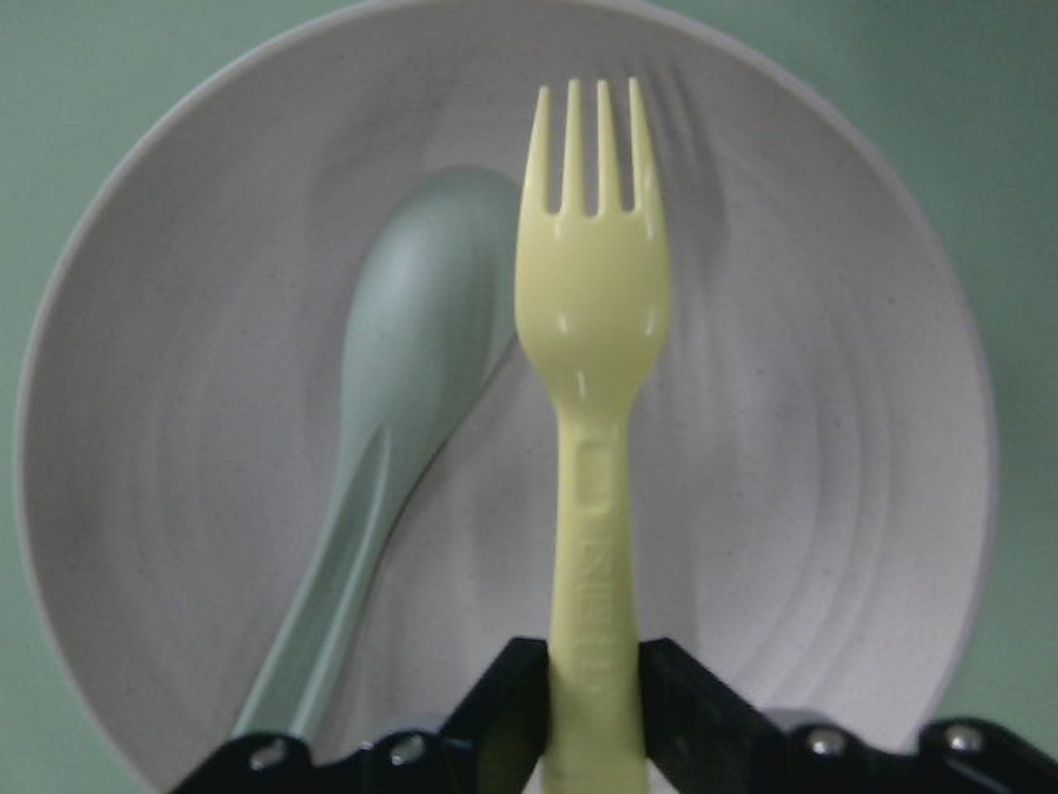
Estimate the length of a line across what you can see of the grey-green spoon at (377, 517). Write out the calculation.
Actual size ≈ 12.9 cm
Edges: (323, 715), (473, 173)
Size in the image = √((473 − 323)² + (715 − 173)²) = 562 px
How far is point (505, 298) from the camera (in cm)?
16.4
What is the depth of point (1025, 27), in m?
0.168
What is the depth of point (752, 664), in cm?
17.6
